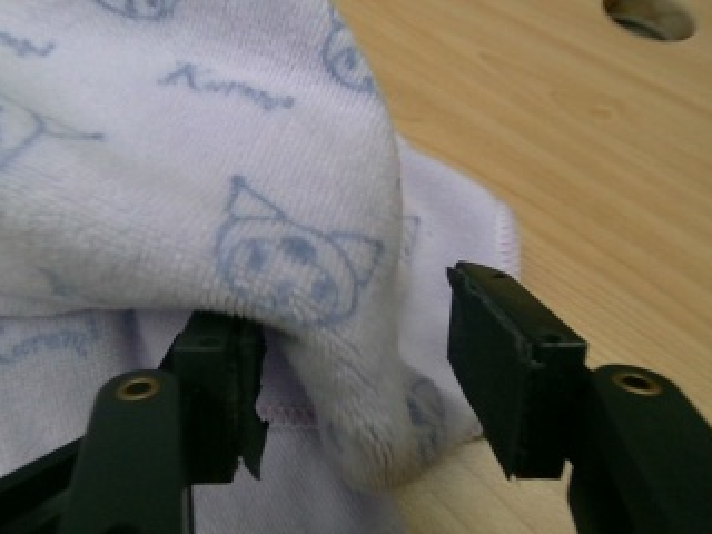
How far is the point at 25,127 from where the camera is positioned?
78mm

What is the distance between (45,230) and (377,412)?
0.064 metres

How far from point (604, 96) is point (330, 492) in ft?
0.714

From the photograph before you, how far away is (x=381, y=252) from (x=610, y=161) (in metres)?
0.168

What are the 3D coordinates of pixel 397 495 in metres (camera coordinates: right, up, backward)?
(0.010, -0.056, -0.119)

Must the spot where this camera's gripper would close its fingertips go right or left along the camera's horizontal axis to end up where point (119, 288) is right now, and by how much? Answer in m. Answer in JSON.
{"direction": "left", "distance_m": 0.040}

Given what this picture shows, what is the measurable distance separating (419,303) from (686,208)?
12.2cm

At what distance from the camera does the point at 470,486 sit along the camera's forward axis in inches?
5.38

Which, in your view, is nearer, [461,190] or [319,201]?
[319,201]

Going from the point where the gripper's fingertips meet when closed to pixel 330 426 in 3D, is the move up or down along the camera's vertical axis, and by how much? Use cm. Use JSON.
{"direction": "down", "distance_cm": 2.3}

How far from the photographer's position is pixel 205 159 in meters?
0.084

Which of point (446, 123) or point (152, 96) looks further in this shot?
point (446, 123)

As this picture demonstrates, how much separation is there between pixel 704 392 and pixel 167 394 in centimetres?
16.9

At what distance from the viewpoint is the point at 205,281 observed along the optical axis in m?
0.076

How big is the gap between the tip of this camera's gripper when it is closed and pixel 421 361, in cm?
4.7

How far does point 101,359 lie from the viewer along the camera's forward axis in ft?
0.323

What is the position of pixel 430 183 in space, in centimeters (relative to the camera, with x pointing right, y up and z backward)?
(2.7, 3.1, -18.2)

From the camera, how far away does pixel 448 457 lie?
132 mm

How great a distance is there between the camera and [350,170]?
89mm

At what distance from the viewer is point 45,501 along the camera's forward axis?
0.187 feet

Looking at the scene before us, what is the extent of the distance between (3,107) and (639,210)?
0.211 meters

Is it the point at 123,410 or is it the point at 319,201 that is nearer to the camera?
the point at 123,410

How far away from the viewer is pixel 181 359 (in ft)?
0.224

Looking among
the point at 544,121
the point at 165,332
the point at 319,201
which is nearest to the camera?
the point at 319,201

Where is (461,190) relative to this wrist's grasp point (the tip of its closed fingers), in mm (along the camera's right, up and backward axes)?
(38, 34, -67)

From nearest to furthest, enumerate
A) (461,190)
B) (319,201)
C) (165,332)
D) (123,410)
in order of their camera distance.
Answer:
(123,410), (319,201), (165,332), (461,190)

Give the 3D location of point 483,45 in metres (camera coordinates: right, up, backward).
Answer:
(0.063, 0.111, -0.246)
